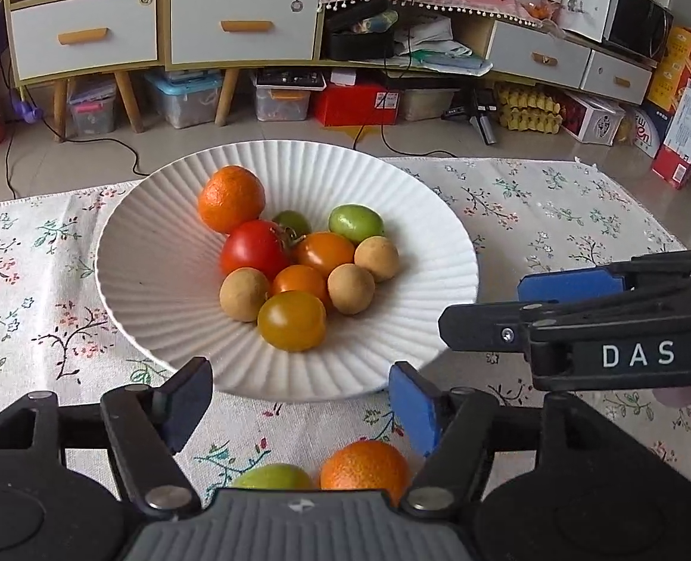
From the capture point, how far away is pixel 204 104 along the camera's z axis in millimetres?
1041

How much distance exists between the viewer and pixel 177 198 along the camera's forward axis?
0.851 ft

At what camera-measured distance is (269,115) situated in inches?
44.23

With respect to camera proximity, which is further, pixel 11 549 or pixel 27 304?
pixel 27 304

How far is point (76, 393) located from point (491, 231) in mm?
312

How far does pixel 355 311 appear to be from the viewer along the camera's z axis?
0.740 feet

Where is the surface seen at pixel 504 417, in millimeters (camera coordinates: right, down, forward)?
(36, 31, 92)

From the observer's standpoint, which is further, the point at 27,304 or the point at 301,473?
the point at 27,304

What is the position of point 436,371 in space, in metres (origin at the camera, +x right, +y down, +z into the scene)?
(0.050, 0.049, 0.233)

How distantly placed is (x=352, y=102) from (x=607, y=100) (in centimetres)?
111.5

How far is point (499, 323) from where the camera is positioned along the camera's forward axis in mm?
136

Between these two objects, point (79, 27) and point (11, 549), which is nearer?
point (11, 549)

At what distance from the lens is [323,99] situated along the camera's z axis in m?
1.122

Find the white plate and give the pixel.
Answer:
(146, 275)

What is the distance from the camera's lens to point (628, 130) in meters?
1.584

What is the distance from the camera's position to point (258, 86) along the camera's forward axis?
103.1 cm

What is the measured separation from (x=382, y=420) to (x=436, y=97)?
1233mm

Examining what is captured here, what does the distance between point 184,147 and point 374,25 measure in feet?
1.852
